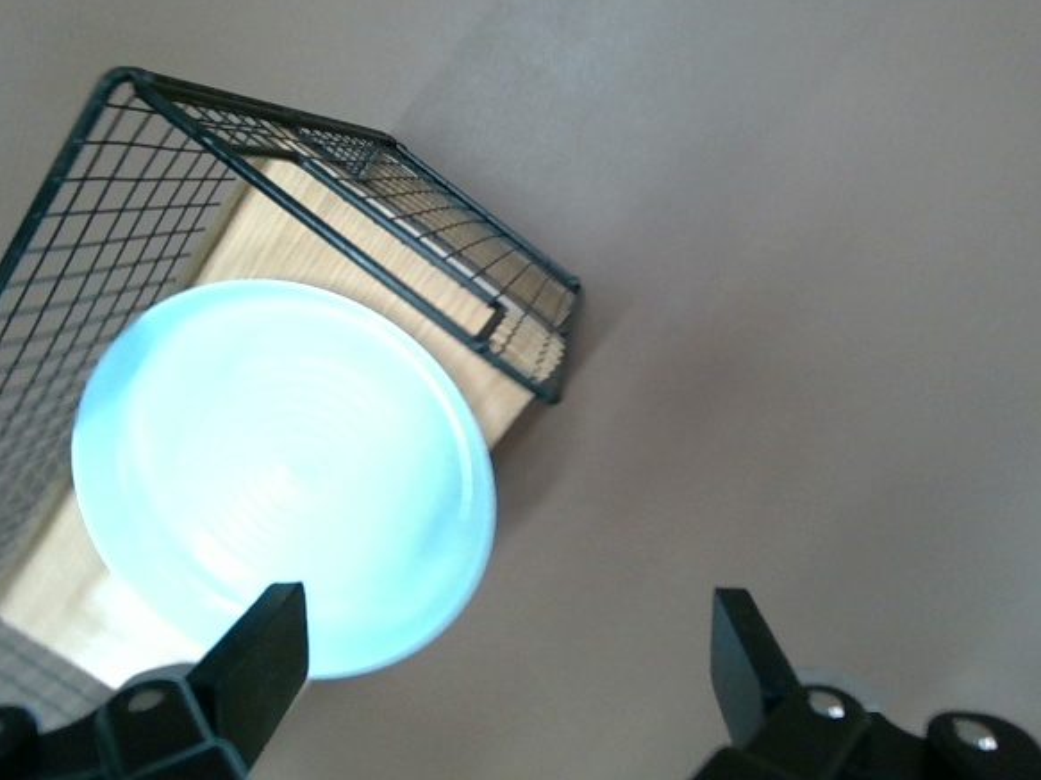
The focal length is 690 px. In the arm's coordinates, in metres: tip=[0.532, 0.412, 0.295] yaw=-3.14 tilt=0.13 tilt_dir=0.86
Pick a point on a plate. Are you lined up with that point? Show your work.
Plate: at (268, 436)
Where the gripper would land: (580, 346)
Error right in the picture ≈ -0.127 m
Error up in the picture ≈ -0.005 m
Picture right, in the arm's axes = (cos(yaw), sin(yaw)) = (cos(-3.14), sin(-3.14)) = (-1.000, -0.002)
Picture up, in the arm's axes = (-sin(yaw), cos(yaw)) = (0.002, -1.000)
Move = error right × picture right + error up × picture up = -0.127 × (-1.000, -0.002) + (-0.005) × (0.002, -1.000) = (0.127, 0.005) m
Goal = tip + move = (0.532, 0.412) + (0.127, 0.005) = (0.659, 0.417) m
Distance to move = √(0.127² + 0.005²) = 0.127 m
Lined up (within 0.02 m)? 0.127 ≥ 0.02, so no
